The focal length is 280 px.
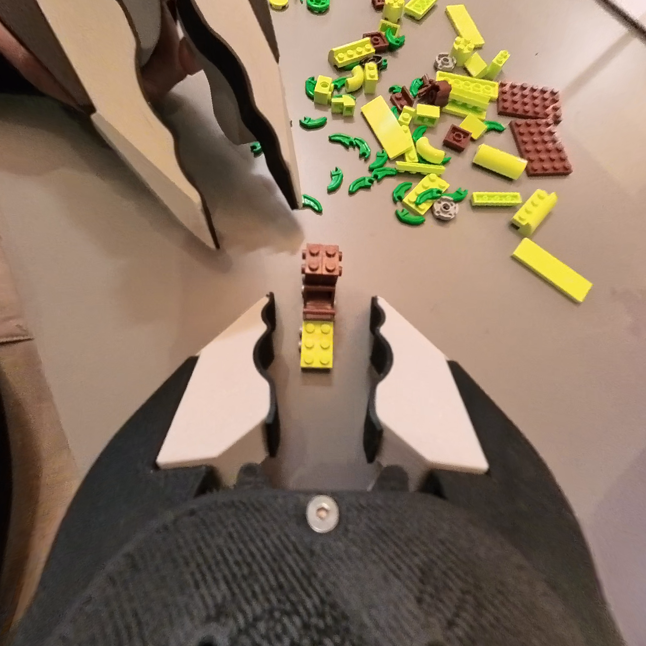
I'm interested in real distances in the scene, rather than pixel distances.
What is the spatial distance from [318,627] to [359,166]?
0.695ft

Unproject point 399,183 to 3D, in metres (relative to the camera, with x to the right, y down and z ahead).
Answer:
(0.051, -0.094, 0.186)

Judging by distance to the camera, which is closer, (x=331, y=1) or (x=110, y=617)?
(x=110, y=617)

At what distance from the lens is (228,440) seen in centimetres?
6.6

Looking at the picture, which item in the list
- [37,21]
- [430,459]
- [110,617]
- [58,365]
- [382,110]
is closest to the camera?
[110,617]

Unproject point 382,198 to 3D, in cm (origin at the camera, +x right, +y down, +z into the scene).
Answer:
(3.9, -8.2, 18.1)

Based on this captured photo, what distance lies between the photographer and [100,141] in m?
0.179

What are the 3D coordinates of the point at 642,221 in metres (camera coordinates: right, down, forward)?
(0.219, -0.070, 0.189)

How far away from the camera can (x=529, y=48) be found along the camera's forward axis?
23.1 cm

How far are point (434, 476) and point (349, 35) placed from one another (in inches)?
12.24

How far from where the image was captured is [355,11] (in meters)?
0.231

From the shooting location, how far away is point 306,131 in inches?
7.59

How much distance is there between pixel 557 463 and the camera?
0.142 metres

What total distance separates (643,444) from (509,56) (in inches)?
11.68

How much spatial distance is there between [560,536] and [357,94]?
0.261m

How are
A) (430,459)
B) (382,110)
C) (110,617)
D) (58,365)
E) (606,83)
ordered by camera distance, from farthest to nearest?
(606,83), (382,110), (58,365), (430,459), (110,617)

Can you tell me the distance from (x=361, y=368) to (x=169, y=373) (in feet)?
0.329

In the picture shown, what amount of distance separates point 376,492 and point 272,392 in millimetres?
38

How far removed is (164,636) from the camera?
0.123 feet

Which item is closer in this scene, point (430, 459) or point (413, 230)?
point (430, 459)

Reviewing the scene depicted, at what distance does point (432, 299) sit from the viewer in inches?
6.46

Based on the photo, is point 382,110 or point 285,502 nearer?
point 285,502

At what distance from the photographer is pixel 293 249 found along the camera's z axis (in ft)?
0.550
